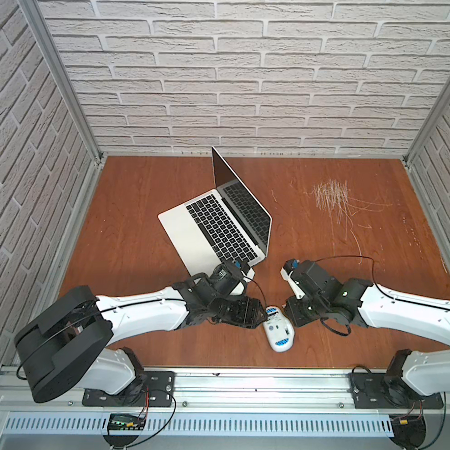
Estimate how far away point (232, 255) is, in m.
0.967
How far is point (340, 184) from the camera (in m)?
1.155
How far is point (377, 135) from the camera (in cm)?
120.1
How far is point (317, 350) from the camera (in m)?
0.816
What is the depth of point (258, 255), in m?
0.963
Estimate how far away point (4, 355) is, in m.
0.795
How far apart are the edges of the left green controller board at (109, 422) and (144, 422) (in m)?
0.083
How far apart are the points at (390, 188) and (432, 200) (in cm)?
15.4
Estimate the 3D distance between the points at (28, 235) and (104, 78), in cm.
50.9
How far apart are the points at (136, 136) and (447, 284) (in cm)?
110.2
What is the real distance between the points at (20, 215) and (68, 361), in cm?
54.7
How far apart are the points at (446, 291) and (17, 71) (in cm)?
126.3
